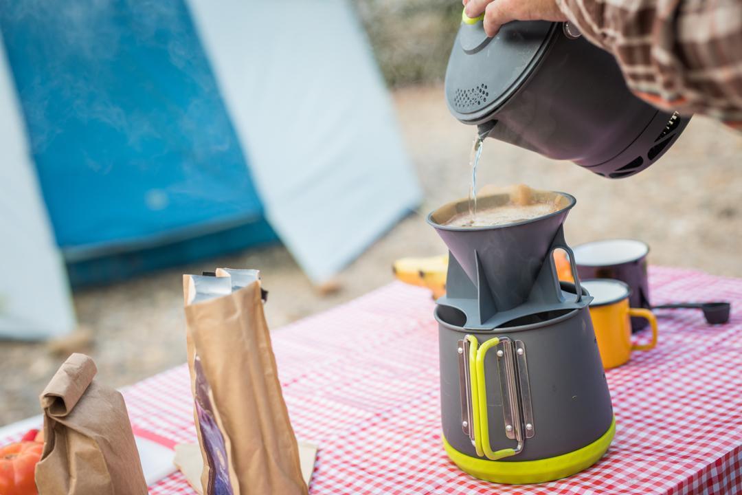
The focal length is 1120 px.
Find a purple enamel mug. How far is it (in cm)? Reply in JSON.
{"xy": [618, 268], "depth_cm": 114.6}
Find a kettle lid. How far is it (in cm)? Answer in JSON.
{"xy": [491, 64], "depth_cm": 88.7}
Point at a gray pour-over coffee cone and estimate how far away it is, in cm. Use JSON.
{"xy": [503, 255], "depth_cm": 90.3}
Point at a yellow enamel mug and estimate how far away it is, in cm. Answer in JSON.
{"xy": [615, 320], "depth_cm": 106.9}
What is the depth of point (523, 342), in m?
0.888
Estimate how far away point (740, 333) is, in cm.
113.0
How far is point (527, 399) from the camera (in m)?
0.893
